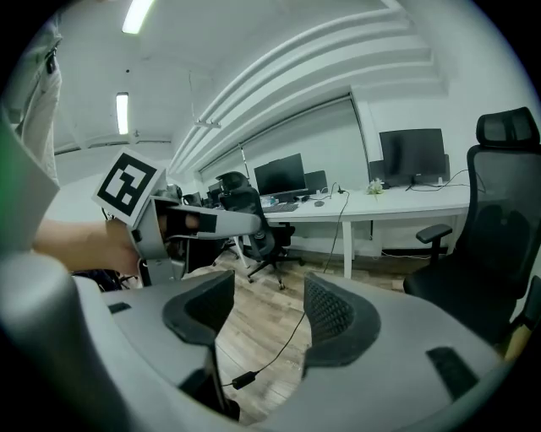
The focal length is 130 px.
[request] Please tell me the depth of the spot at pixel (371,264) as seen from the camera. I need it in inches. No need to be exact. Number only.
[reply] 42
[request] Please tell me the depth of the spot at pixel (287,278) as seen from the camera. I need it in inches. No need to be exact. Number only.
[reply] 50
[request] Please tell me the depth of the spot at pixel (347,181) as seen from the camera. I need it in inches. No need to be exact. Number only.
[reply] 52
